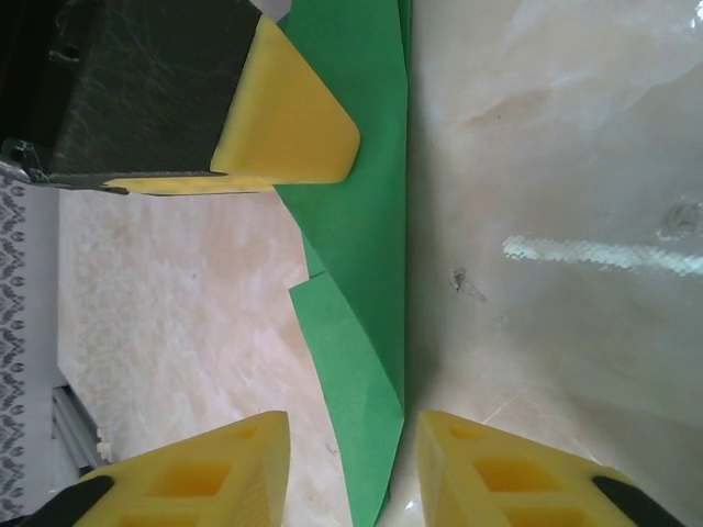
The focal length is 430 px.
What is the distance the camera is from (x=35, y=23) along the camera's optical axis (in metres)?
0.080

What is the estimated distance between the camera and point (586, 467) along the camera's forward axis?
0.066 metres

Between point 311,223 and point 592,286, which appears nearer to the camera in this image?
point 592,286

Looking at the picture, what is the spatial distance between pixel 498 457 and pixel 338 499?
107 mm

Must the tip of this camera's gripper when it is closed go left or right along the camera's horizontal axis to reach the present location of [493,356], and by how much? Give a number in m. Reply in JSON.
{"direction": "right", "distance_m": 0.037}

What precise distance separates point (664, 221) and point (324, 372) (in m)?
0.112

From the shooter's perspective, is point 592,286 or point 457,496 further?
point 592,286

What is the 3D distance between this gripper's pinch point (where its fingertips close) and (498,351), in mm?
44

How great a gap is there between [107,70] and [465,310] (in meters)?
0.098

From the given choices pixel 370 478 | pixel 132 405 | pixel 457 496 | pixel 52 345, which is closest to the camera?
pixel 457 496

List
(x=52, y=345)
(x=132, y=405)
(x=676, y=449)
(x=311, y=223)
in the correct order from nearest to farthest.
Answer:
(x=676, y=449), (x=311, y=223), (x=132, y=405), (x=52, y=345)

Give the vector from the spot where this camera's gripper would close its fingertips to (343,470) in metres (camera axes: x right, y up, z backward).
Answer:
(-0.004, -0.036, -0.057)

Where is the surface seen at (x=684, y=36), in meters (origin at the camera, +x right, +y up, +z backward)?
(0.065, 0.045, -0.084)

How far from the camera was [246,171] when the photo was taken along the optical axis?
8.6 centimetres

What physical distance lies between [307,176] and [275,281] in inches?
3.60

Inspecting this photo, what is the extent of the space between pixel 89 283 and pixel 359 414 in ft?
1.300

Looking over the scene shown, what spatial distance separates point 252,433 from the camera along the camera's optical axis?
79 millimetres

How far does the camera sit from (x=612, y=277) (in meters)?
0.093

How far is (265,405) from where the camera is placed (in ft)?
0.636

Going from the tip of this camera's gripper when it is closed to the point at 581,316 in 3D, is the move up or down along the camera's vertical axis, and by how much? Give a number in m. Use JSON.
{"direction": "up", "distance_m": 0.024}

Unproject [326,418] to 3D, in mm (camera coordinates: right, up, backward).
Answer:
(-9, -57, -162)

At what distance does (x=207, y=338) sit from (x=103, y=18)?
0.607ft

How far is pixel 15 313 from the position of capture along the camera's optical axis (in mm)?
560

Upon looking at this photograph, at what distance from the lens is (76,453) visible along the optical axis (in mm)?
485

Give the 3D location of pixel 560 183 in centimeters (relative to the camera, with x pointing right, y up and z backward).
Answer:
(4.9, 2.0, -10.1)

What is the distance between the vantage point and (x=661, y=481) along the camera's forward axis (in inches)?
3.39

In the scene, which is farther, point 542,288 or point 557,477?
point 542,288
